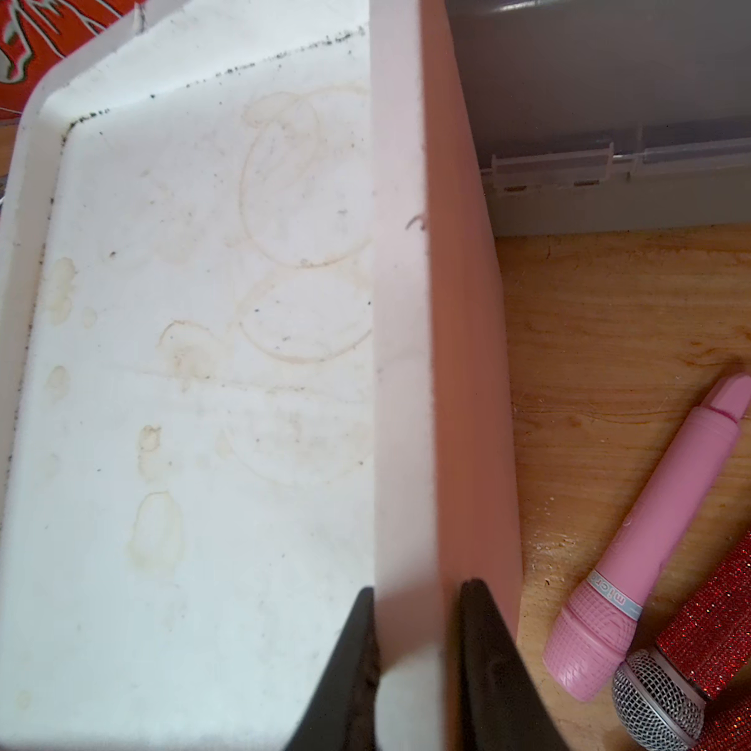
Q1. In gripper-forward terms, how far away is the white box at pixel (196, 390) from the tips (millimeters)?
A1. Roughly 58 millimetres

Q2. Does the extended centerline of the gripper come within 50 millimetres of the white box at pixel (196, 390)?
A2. No

